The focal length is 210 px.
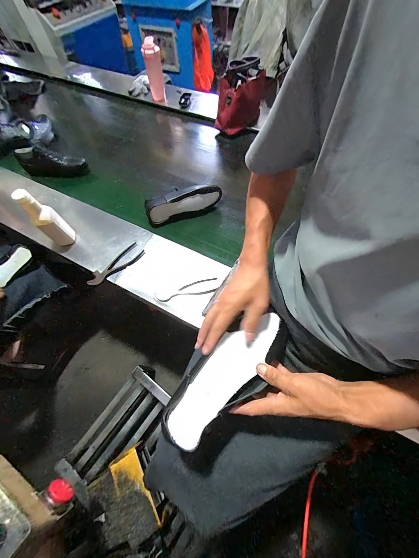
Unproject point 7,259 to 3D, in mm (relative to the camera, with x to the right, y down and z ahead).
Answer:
(-800, -77, 831)

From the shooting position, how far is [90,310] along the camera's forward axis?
1127mm

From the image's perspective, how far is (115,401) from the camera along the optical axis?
3.110ft

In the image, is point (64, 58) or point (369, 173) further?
point (64, 58)

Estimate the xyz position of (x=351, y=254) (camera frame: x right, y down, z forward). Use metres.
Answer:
(0.160, -0.027, 0.237)

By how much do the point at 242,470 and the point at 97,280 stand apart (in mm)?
618

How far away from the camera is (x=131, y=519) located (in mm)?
660

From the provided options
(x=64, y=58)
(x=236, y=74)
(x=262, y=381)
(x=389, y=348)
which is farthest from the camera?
(x=64, y=58)

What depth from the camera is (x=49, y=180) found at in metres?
0.95

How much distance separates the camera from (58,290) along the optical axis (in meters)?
0.95

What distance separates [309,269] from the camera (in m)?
0.31

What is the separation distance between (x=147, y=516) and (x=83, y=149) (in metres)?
1.61

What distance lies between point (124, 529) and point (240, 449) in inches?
24.70

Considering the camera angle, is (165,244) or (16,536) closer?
(16,536)

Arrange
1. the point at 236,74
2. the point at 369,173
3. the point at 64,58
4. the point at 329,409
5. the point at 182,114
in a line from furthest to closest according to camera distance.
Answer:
the point at 64,58, the point at 182,114, the point at 236,74, the point at 329,409, the point at 369,173

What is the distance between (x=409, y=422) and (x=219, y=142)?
1174 millimetres

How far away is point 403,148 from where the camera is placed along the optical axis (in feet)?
0.55

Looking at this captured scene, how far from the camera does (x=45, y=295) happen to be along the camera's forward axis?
0.92 meters

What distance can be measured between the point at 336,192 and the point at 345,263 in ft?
0.27

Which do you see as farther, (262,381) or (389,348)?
(262,381)

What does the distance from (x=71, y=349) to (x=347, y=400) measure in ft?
4.16

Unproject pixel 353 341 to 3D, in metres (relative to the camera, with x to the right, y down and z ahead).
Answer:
(0.216, 0.094, 0.313)

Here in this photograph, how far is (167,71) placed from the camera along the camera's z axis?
183.6 cm
